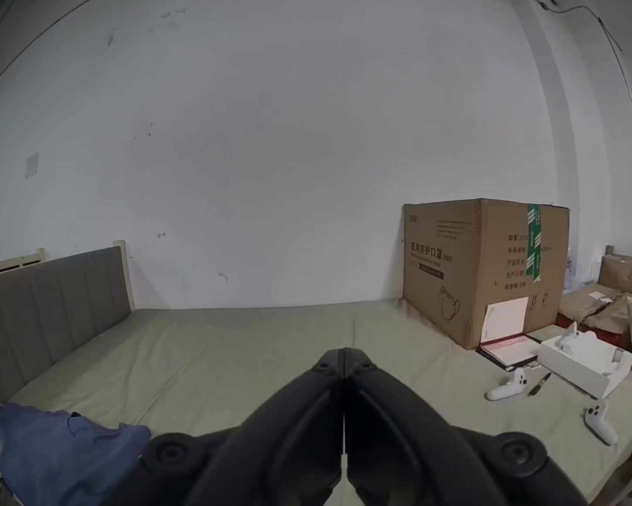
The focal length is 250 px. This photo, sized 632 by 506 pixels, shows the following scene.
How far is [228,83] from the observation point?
1.046 m

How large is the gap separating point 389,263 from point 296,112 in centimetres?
90.0

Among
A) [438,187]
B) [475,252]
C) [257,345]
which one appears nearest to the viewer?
[475,252]

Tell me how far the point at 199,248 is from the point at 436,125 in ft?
4.595

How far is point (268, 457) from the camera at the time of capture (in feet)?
0.154

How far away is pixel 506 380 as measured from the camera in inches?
18.55

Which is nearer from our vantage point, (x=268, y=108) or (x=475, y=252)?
(x=475, y=252)

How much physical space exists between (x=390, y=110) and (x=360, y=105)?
161mm

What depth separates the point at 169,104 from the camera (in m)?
1.034

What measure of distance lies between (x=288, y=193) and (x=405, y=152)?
634 millimetres

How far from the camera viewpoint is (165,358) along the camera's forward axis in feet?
2.255

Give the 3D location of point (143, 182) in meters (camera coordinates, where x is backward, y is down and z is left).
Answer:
(-1.082, -0.363, 0.921)

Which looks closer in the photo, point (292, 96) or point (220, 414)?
point (220, 414)

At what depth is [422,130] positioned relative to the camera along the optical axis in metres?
1.139

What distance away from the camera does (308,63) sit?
3.471 ft

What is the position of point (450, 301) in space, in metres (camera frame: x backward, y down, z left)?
(-0.793, 0.176, -0.482)

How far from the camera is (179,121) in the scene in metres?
1.055

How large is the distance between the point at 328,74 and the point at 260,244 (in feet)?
3.088

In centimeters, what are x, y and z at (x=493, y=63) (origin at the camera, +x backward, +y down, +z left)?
(-107.0, -132.4, -118.8)

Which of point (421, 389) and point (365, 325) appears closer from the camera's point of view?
point (421, 389)

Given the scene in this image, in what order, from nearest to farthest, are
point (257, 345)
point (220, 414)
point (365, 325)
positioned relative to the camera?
point (220, 414) < point (257, 345) < point (365, 325)

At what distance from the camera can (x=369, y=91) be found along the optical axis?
109.6 cm

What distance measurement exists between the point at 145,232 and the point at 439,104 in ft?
5.718
